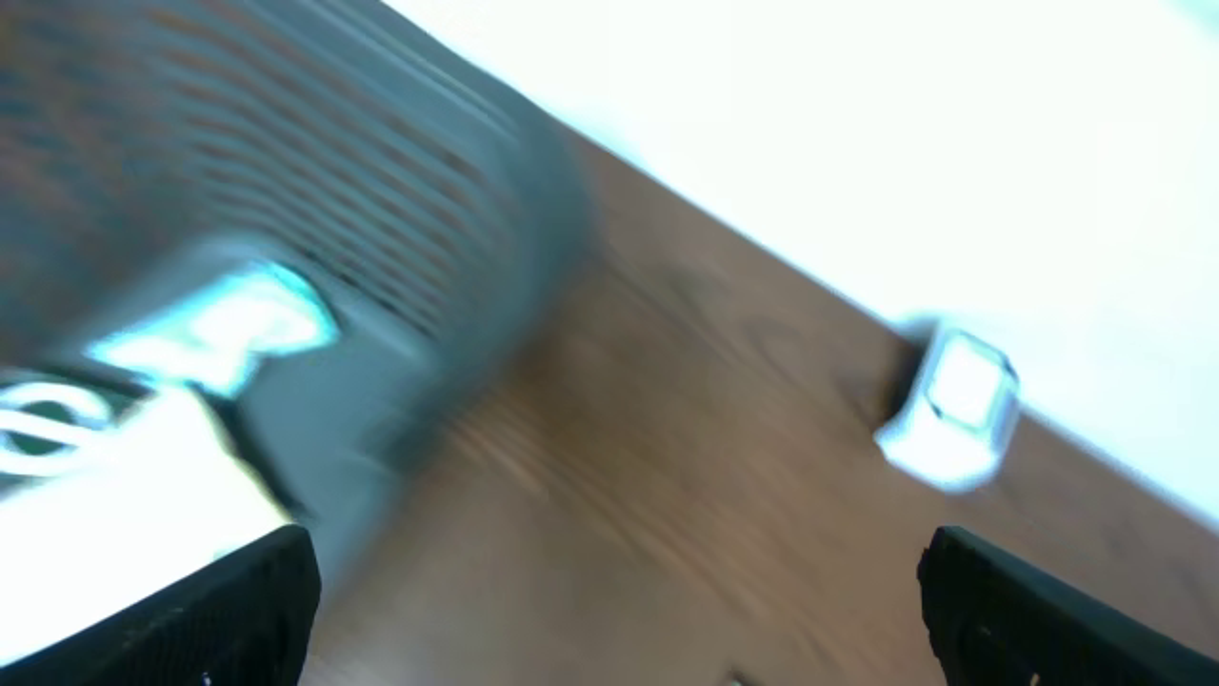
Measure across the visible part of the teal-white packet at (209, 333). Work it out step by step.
True size ≈ 7.4 cm
Opposite edges: (189, 294), (239, 390)
Size in pixels = √((239 - 189)² + (390 - 294)²) = 108 px
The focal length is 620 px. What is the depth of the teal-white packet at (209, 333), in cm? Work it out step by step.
Depth = focal length · true size / size in pixels = 620 · 7.4 / 108 = 42.5 cm
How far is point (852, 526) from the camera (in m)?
0.55
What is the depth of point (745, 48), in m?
0.50
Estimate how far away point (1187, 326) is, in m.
0.52
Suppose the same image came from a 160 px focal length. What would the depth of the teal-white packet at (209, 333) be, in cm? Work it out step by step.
Depth = focal length · true size / size in pixels = 160 · 7.4 / 108 = 11.0 cm
